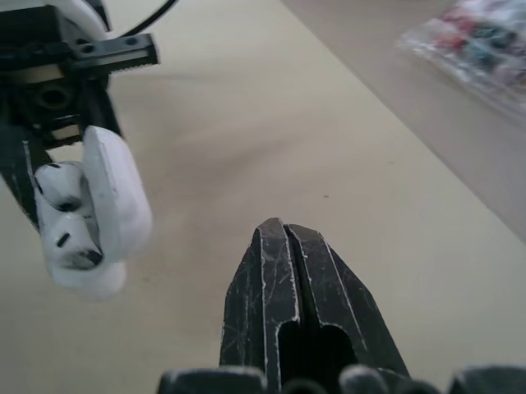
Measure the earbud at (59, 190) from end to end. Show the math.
Physical size ≈ 1.6 cm
Edge pixels: (59, 163), (59, 210)
Apparent size = 210 − 163 = 47 px
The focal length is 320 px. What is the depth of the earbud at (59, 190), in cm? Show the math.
Depth = focal length × physical size / apparent size = 320 × 1.6 / 47 = 10.9 cm
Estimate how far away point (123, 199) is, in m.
0.096
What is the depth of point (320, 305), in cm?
6.2
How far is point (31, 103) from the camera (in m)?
0.142
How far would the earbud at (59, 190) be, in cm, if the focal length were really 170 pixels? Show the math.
Depth = focal length × physical size / apparent size = 170 × 1.6 / 47 = 5.8 cm
